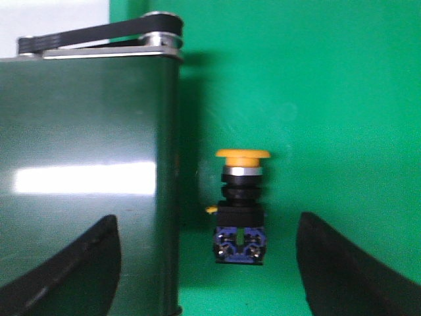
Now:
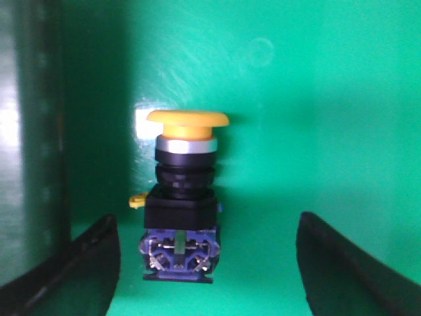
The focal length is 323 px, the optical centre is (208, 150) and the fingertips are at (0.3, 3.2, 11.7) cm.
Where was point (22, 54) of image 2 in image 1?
[160, 109]
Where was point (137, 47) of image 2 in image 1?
[207, 111]
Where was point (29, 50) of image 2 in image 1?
[165, 107]
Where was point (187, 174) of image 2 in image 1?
[244, 189]
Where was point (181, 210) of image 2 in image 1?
[241, 213]
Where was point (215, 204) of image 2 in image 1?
[262, 211]
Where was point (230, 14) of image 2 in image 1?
[267, 88]
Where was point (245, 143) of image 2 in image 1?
[280, 172]
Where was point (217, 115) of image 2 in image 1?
[261, 151]
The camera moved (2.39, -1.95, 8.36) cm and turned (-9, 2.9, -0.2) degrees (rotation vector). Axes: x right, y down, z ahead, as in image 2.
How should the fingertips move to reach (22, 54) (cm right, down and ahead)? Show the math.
Match in image 1: (160, 109)
Lens distortion: small
Without the rotation = (160, 109) rotated by (9, -2.9, 0.2) degrees = (141, 55)
Parallax in x = 141 - 22 = 119 px
Pixels from centre = 141 - 208 = -67 px
Depth = (focal length * move right - pixels from centre * move ahead) / parallax = (323 * 2.39 - (-67) * 8.36) / 119 = (771.97 - (-560.12)) / 119 = 1332.09 / 119 = 11.2 cm
Right of the camera = (x - centre x) * depth / focal length = (22 - 208) * 11.2 / 323 = -6.4 cm
Down from the camera = (y - centre y) * depth / focal length = (54 - 150) * 11.2 / 323 = -3.3 cm
Offset = (right, down, depth) - fingertips = (-6.4, -3.3, 11.2) - (0.3, 3.2, 11.7) = (-6.7, -6.5, -0.5) cm
Would the fingertips close on that exact spot? no
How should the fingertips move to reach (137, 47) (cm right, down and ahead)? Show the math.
Match in image 1: (207, 111)
Lens distortion: small
Without the rotation = (207, 111) rotated by (9, -2.9, 0.2) degrees = (191, 58)
Parallax in x = 191 - 137 = 54 px
Pixels from centre = 191 - 208 = -17 px
Depth = (focal length * move right - pixels from centre * move ahead) / parallax = (323 * 2.39 - (-17) * 8.36) / 54 = (771.97 - (-142.12)) / 54 = 914.09 / 54 = 16.9 cm
Right of the camera = (x - centre x) * depth / focal length = (137 - 208) * 16.9 / 323 = -3.7 cm
Down from the camera = (y - centre y) * depth / focal length = (47 - 150) * 16.9 / 323 = -5.4 cm
Offset = (right, down, depth) - fingertips = (-3.7, -5.4, 16.9) - (0.3, 3.2, 11.7) = (-4.0, -8.6, 5.2) cm
Would the fingertips close on that exact spot? no
